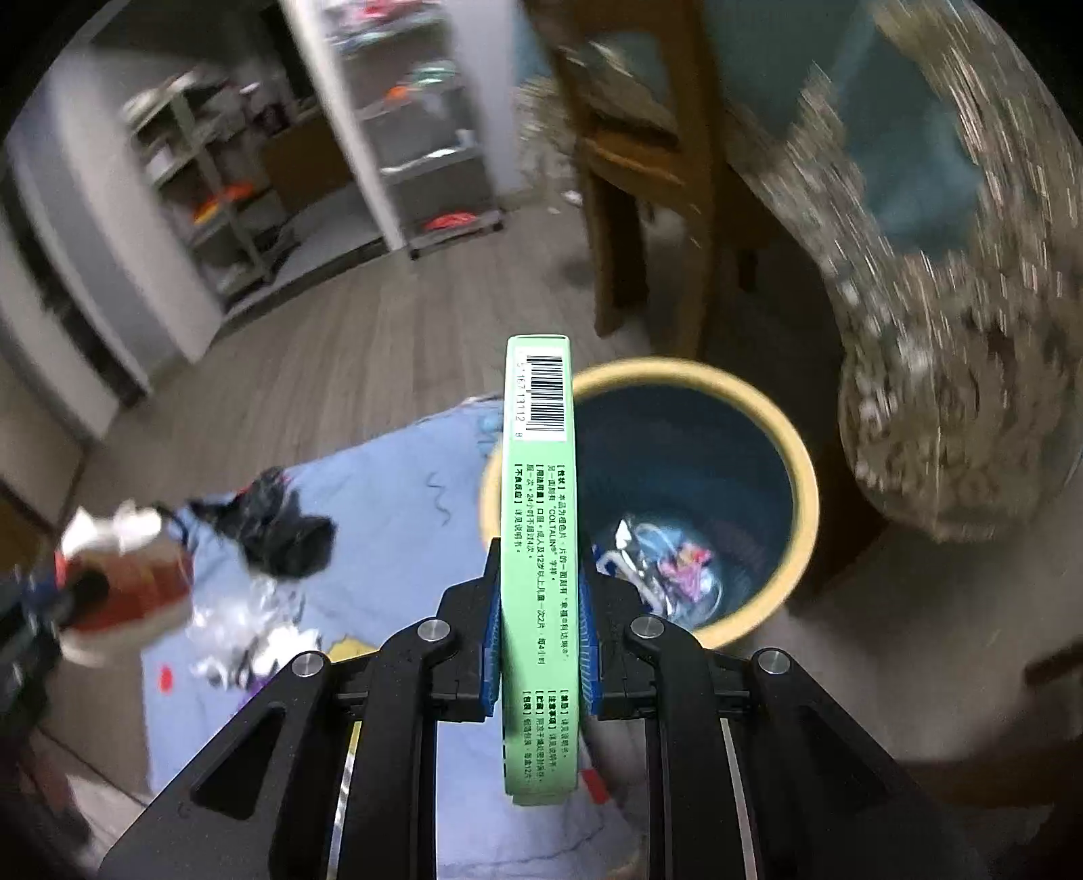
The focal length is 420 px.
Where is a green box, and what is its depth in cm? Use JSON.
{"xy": [539, 515], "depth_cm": 10.1}
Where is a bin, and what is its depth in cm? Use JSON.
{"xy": [803, 474], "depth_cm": 27.1}
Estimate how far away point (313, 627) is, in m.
0.313
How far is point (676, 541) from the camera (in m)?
0.496
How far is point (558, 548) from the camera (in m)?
0.099
